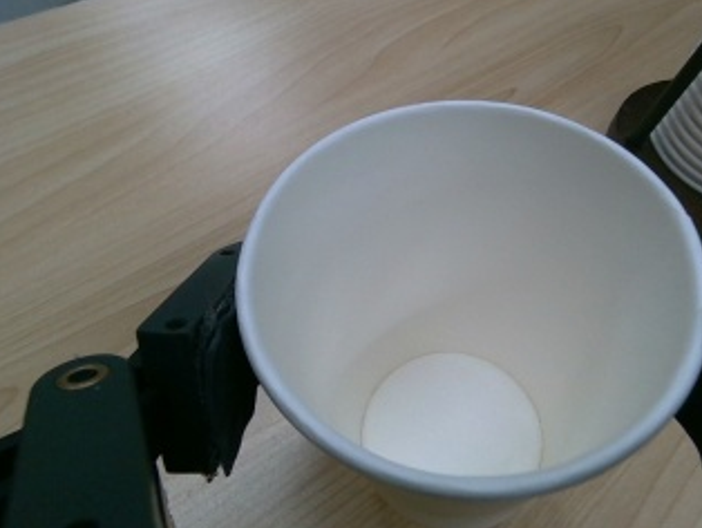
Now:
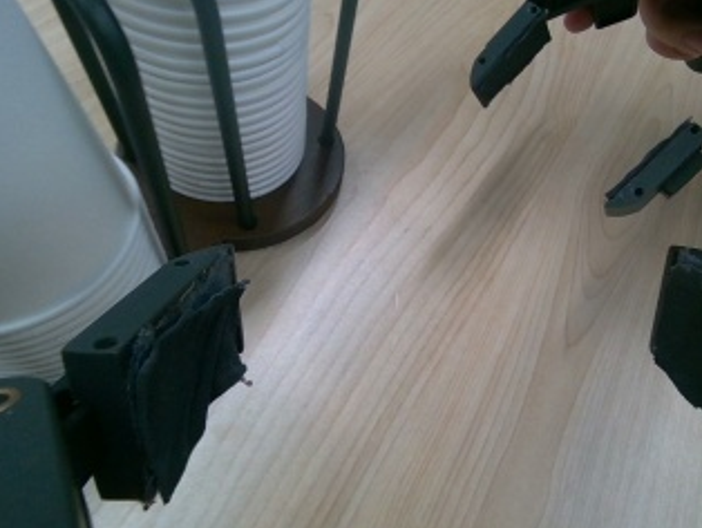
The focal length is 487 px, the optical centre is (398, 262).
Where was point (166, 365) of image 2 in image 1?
on the gripper
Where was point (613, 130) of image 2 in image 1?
out of view
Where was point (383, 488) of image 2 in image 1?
out of view
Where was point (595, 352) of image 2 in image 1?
out of view
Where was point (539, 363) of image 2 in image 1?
out of view
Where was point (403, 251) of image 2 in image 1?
out of view
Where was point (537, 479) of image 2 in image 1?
out of view
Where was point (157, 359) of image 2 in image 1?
on the gripper
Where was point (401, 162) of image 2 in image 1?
out of view
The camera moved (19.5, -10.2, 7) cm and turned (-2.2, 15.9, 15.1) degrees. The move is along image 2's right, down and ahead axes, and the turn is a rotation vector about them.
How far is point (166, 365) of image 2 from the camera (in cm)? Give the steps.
In image 1: it moves with the camera, so can't triangulate
Depth ≈ 7.1 cm
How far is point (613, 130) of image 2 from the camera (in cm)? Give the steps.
In image 1: out of view, so can't triangulate
Depth ≈ 31.8 cm
